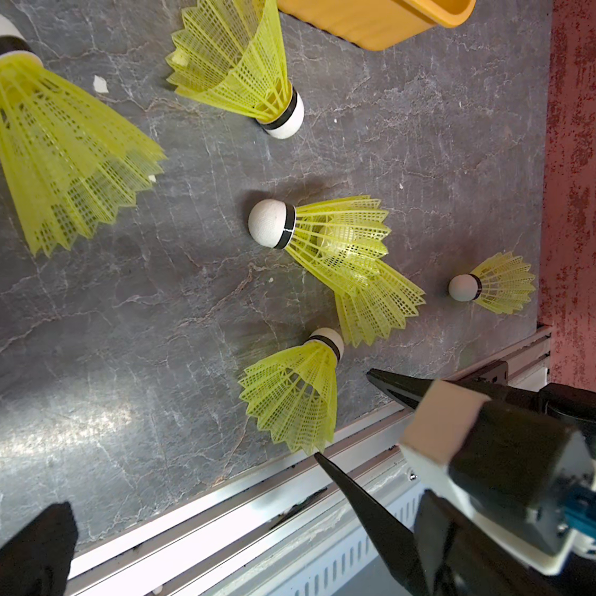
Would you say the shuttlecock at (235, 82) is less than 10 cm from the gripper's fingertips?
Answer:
no
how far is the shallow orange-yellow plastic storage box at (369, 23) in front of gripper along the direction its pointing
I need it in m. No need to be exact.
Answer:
Roughly 0.23 m ahead of the tips.
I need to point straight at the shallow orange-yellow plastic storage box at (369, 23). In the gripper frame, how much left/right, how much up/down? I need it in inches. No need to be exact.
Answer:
Shift 3 in right and 6 in up.
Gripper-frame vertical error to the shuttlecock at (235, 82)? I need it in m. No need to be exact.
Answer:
The gripper should go 0.10 m up.
